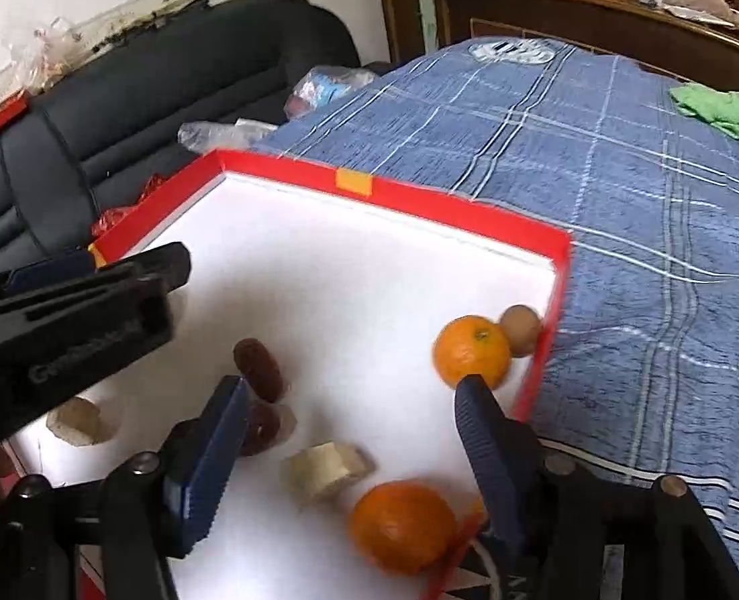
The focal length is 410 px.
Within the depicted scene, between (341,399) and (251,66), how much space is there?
1.024 m

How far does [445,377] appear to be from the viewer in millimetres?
156

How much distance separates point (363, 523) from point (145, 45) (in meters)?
1.104

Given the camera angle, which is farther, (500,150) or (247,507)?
(500,150)

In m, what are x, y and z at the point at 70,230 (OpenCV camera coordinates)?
(-0.676, -0.149, 0.749)

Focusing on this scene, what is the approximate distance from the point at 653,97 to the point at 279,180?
1.413 ft

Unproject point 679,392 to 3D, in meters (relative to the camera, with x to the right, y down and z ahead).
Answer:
(0.139, 0.043, 0.143)

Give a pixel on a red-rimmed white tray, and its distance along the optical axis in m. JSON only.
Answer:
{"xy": [449, 204], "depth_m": 0.213}

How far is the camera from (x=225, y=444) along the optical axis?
0.290ft

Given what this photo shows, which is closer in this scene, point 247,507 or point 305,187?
point 247,507

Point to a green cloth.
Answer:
(714,103)

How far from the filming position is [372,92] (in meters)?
0.386

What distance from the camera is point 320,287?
208 millimetres

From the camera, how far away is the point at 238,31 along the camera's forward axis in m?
0.858

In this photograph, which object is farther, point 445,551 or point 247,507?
point 247,507

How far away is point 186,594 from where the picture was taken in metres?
0.113

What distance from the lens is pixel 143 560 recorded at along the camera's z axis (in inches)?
1.90

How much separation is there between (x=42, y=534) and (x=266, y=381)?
0.114 m

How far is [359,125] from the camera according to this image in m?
0.343
